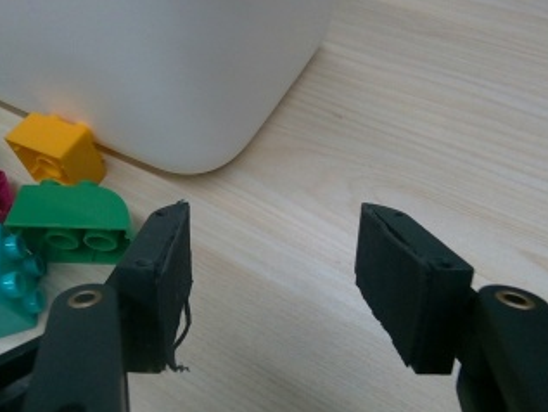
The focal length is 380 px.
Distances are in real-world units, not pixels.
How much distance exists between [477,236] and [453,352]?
0.398 ft

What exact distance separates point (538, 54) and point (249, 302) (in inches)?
10.36

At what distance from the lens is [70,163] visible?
15.9 cm

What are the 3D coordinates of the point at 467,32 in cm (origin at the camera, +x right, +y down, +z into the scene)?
(13.9, -12.6, 28.2)

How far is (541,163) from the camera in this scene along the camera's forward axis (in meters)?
0.211

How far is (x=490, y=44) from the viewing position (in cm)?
27.5

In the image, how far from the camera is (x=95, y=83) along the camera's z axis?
0.140 meters

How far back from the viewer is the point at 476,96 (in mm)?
240

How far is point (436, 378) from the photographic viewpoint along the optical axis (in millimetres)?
144

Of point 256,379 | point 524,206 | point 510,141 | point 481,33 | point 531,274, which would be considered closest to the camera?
point 256,379

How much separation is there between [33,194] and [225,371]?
10.2 centimetres

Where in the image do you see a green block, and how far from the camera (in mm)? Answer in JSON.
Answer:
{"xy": [73, 220], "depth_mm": 136}

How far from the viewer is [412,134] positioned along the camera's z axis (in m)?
0.217

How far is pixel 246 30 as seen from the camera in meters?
0.129

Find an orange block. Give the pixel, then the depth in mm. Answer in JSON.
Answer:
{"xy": [54, 149], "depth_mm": 154}

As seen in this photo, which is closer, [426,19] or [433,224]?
[433,224]

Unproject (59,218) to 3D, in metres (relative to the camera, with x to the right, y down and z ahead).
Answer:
(-0.081, 0.005, 0.136)

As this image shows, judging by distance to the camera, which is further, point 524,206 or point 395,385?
point 524,206

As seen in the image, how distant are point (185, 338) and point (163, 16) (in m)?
0.114
